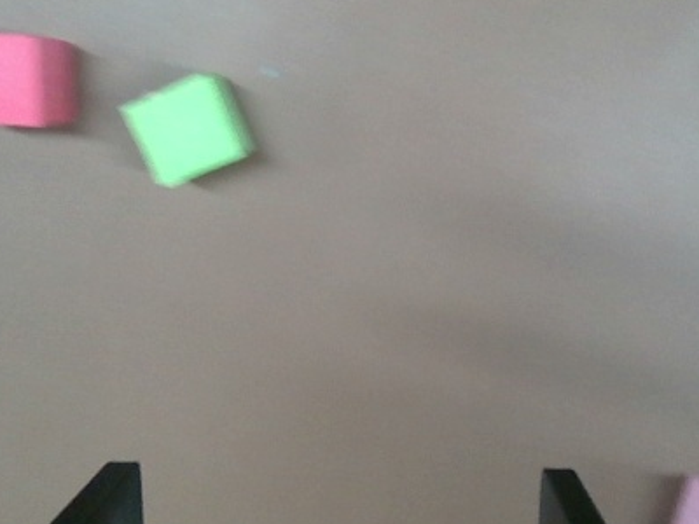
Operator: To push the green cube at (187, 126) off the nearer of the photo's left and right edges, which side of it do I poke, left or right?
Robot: right
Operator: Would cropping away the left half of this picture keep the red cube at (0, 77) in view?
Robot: no
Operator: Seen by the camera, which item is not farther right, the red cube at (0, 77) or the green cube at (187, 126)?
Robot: the red cube
